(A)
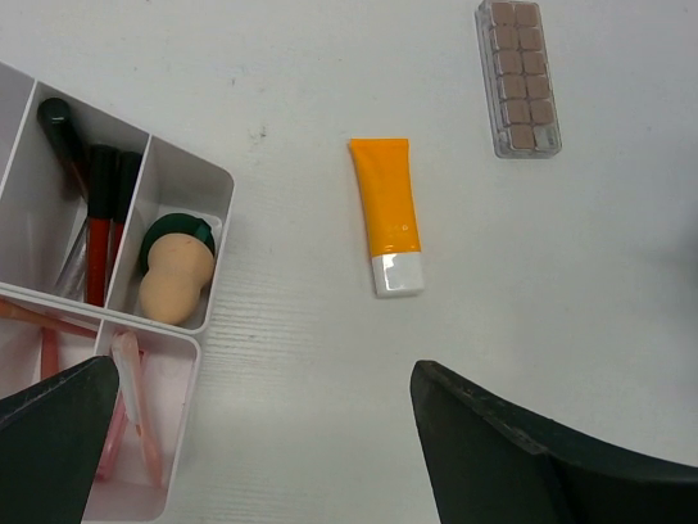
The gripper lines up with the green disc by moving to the left.
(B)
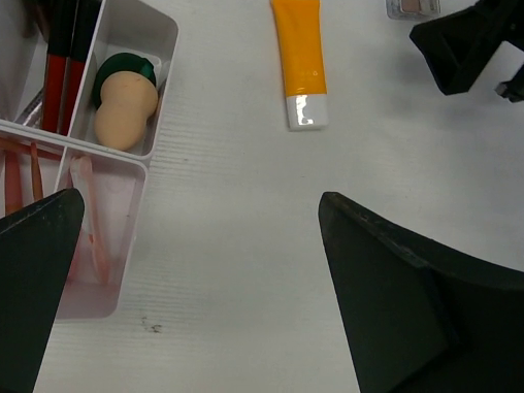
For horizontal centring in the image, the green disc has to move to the right.
